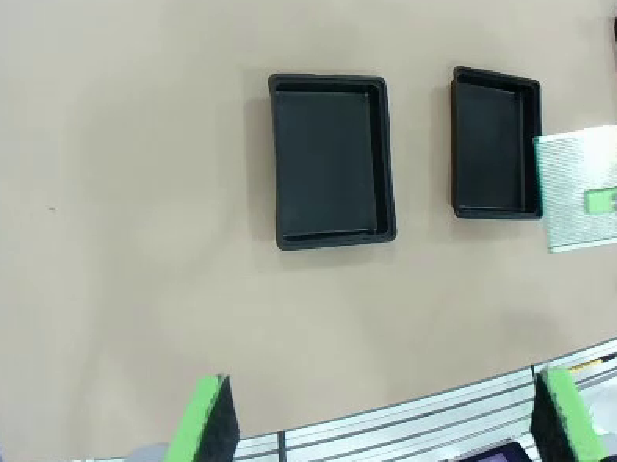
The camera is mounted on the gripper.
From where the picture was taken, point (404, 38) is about 67 cm away.
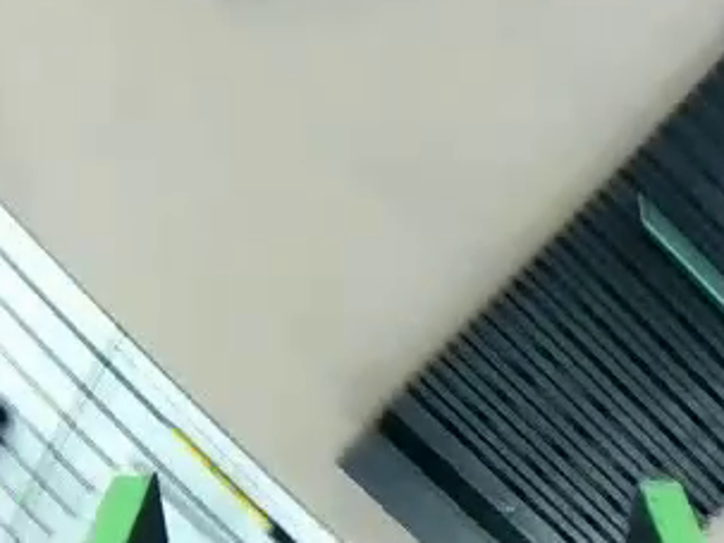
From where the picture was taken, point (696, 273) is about 43 cm away.
